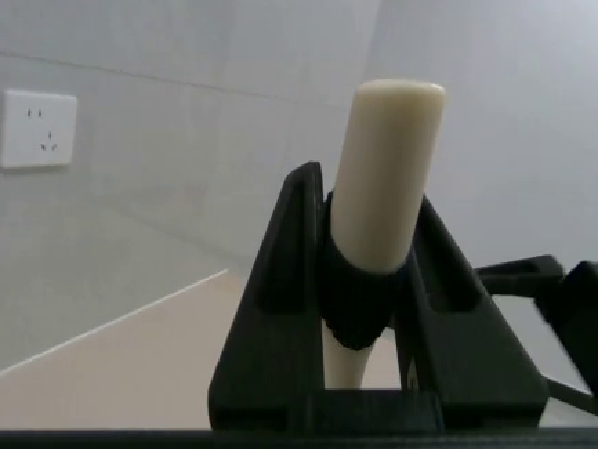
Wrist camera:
What's the range from the camera to the knife handle, in millimetres?
68

Not the length, the width: how wide is the socket, in millimetres?
87

Say the depth of the socket. Use millimetres.
528

